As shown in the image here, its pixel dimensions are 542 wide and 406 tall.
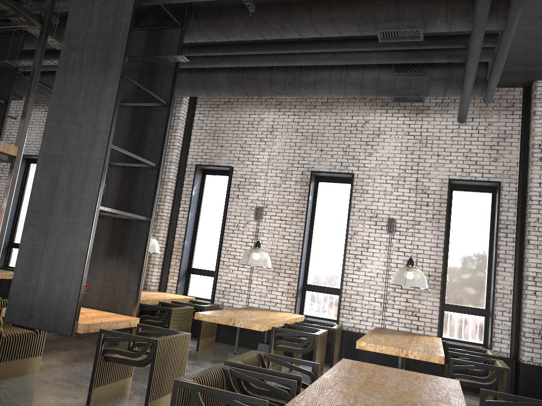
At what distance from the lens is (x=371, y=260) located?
8.13 meters

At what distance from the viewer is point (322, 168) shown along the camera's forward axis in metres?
8.72

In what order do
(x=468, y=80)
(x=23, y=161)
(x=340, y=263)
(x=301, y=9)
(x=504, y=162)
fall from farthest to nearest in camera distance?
1. (x=23, y=161)
2. (x=340, y=263)
3. (x=504, y=162)
4. (x=468, y=80)
5. (x=301, y=9)

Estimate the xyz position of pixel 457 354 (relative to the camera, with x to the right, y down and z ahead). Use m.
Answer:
(2.41, 2.08, 6.05)

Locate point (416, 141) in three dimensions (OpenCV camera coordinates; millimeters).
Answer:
(2560, -917, 8267)

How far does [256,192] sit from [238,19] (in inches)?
156

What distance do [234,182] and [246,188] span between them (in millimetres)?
312

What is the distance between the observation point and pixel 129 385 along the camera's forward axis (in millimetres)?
4912

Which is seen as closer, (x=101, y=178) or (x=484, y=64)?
(x=101, y=178)

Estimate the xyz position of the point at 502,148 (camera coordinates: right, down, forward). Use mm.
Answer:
(3840, -751, 7801)

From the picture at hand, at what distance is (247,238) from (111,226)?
3.69 meters

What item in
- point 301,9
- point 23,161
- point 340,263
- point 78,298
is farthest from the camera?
point 23,161

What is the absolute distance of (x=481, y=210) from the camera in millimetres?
7998

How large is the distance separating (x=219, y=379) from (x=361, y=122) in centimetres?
624

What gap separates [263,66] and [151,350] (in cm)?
488

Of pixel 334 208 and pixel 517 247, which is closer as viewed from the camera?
pixel 517 247

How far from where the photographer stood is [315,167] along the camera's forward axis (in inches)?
345

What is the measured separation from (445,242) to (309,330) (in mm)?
2807

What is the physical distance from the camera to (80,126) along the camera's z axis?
475cm

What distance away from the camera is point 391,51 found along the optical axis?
21.0 feet

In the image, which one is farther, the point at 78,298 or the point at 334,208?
the point at 334,208

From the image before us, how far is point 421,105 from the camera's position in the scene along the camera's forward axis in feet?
27.4

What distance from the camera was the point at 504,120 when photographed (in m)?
7.87
